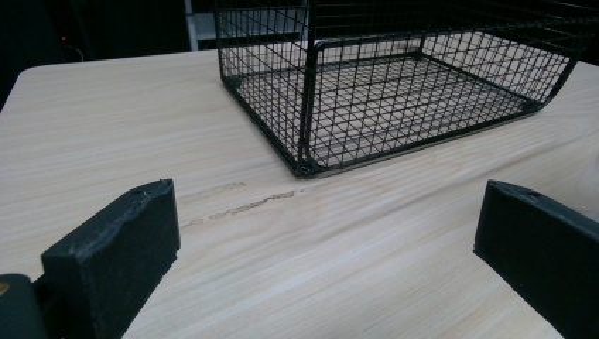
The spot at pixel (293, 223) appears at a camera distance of 20.5cm.
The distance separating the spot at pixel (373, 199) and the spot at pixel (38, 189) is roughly 24.3cm.
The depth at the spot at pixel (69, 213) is 20.3cm.
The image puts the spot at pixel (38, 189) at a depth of 22.0cm.
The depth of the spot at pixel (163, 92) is 35.4cm.
